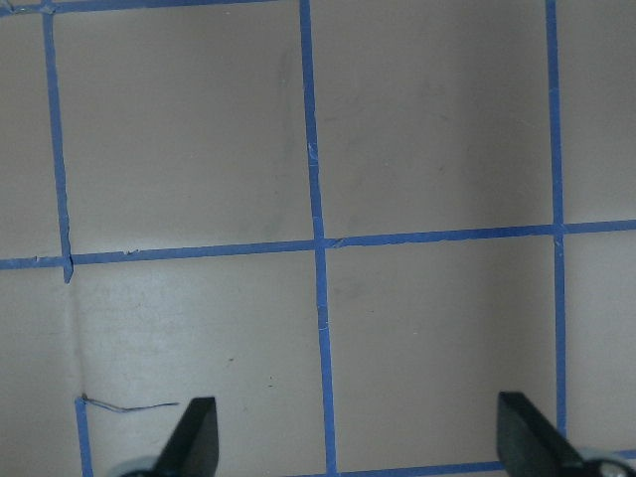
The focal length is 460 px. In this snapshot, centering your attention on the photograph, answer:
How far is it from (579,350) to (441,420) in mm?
158

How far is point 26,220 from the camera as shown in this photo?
1.467ft

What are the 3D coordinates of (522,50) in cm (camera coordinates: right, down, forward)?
(19.6, -18.3, 44.7)

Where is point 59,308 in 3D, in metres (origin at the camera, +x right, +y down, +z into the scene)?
(-0.257, 0.069, 0.454)

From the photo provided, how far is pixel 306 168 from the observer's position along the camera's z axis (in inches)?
17.72

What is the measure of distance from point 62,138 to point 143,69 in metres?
0.103

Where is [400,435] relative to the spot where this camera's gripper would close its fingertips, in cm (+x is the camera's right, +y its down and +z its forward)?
(7.1, 14.3, 31.1)

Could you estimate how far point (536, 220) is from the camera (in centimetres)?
45.9

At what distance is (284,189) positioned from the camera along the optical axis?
1.480ft

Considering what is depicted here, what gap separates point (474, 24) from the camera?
44.4 cm

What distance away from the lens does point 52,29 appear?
43.6 centimetres

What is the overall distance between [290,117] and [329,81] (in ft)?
0.166

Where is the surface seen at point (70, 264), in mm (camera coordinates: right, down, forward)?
(-244, 26, 450)

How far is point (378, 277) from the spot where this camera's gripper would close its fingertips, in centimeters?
30.3

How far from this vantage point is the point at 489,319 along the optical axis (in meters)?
0.465

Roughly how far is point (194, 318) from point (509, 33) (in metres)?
0.414

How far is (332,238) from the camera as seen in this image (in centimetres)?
45.5

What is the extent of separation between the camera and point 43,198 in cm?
44.6

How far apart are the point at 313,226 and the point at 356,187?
0.185 feet

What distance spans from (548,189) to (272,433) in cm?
36.8

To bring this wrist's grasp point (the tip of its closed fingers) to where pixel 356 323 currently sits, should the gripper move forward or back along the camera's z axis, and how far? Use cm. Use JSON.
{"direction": "forward", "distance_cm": 30.2}

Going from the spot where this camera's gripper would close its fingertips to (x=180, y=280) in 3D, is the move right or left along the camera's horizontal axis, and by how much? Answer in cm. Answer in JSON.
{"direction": "left", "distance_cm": 14.9}
